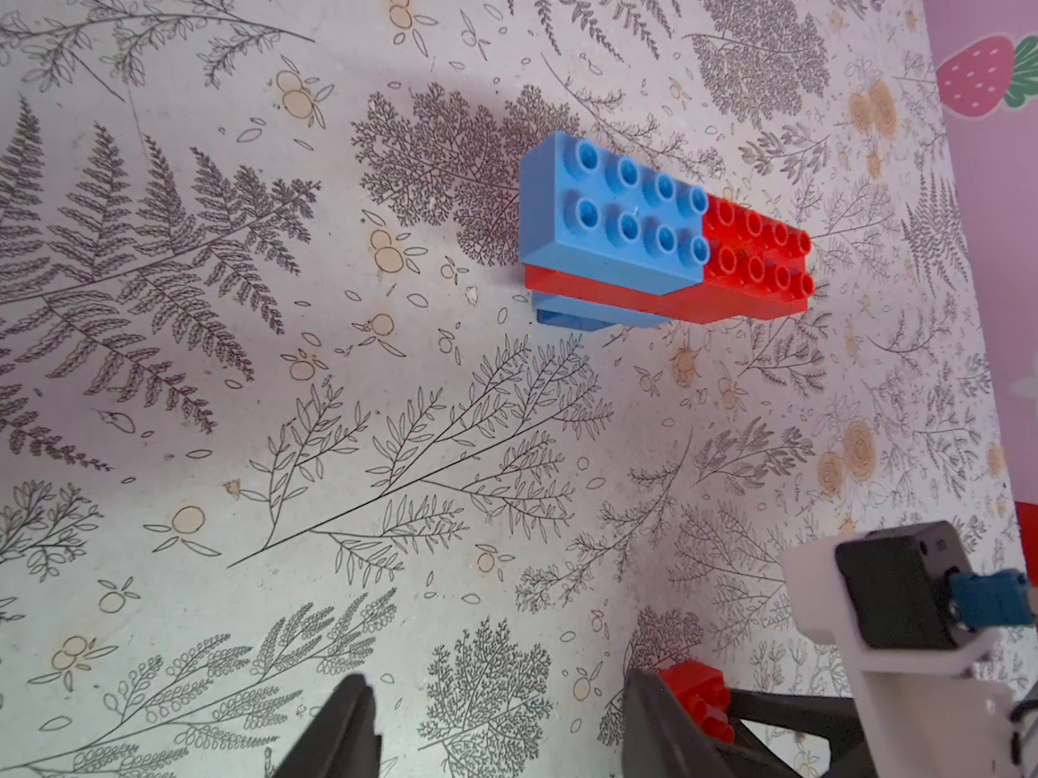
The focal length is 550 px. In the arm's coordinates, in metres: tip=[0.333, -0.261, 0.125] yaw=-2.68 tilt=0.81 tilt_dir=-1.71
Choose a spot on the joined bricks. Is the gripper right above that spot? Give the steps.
Joined bricks: pixel (662, 234)
Going straight down, the gripper lands at: (336, 585)
Gap right in the picture ≈ 0.078 m
Gap up in the picture ≈ 0.107 m
Picture right, in the arm's axes = (cos(yaw), sin(yaw)) = (cos(-2.68), sin(-2.68)) = (-0.895, -0.445)
Picture up, in the arm's axes = (-sin(yaw), cos(yaw)) = (0.445, -0.895)
Move = gap right × picture right + gap up × picture up = 0.078 × (-0.895, -0.445) + 0.107 × (0.445, -0.895) = (-0.022, -0.130) m
Goal = tip + move = (0.333, -0.261) + (-0.022, -0.130) = (0.311, -0.391) m
Length of the move = √((-0.022)² + (-0.130)²) = 0.132 m
Lined up (within 0.02 m)? 0.132 ≥ 0.02, so no
